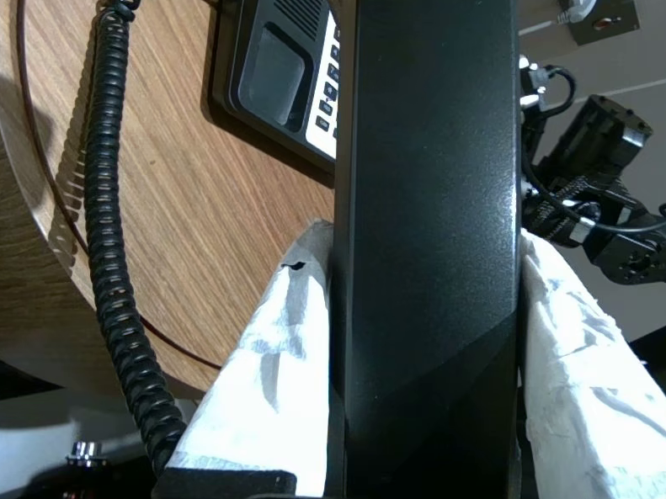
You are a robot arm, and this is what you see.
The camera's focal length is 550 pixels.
I'm checking: the surface at [497, 386] further than 10 inches from the camera? Yes or no? -> No.
Compared with the surface at [229, 318], is the surface at [476, 304] closer to the camera? Yes or no? -> Yes.
Work out how far the phone handset at [427, 211] is from the camera's viewpoint. Measure in inches. -> 4.5 inches.
The surface at [545, 341] and the surface at [0, 436]: how much farther off is the second one? Measure in inches. -> 16.7 inches.
Of the surface at [66, 414] and the surface at [456, 94], which sits deeper in the scene? -> The surface at [66, 414].
Say how far the phone handset at [427, 211] is from the surface at [0, 436]. Measure in inches. -> 21.8 inches.
